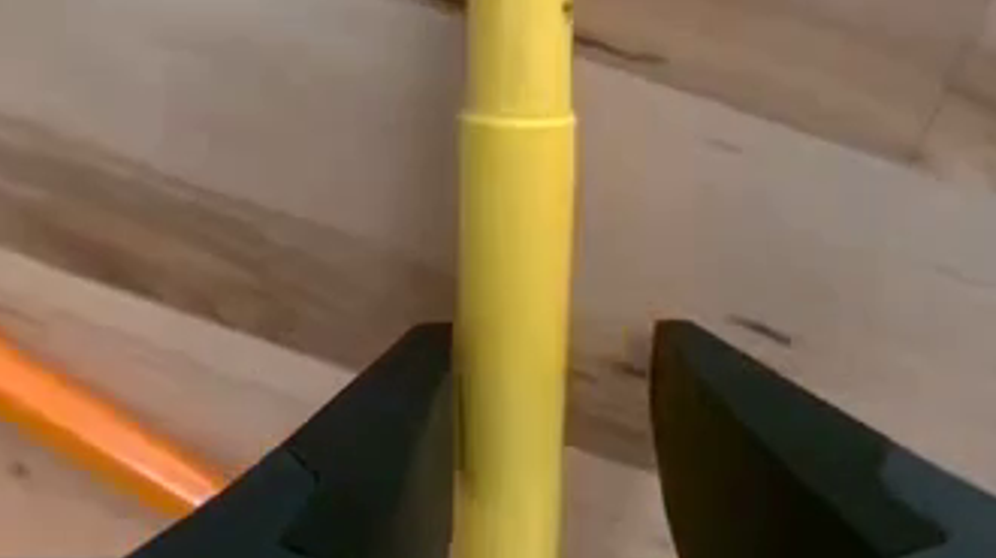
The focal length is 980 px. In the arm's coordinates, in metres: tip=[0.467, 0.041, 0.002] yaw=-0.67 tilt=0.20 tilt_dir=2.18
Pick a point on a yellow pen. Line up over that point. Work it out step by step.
Yellow pen: pixel (514, 194)
Spot straight below the gripper: (566, 359)
Offset right in the picture ≈ -0.005 m
Offset up in the picture ≈ 0.021 m
Picture right, in the arm's axes = (cos(yaw), sin(yaw)) = (cos(-0.67), sin(-0.67)) = (0.784, -0.621)
Picture up, in the arm's axes = (-sin(yaw), cos(yaw)) = (0.621, 0.784)
Move = offset right × picture right + offset up × picture up = -0.005 × (0.784, -0.621) + 0.021 × (0.621, 0.784) = (0.009, 0.020) m
New position = tip + move = (0.467, 0.041) + (0.009, 0.020) = (0.476, 0.061) m
Distance to move = √(0.009² + 0.020²) = 0.022 m
Lined up before the move (within 0.02 m)? 0.022 ≥ 0.02, so no
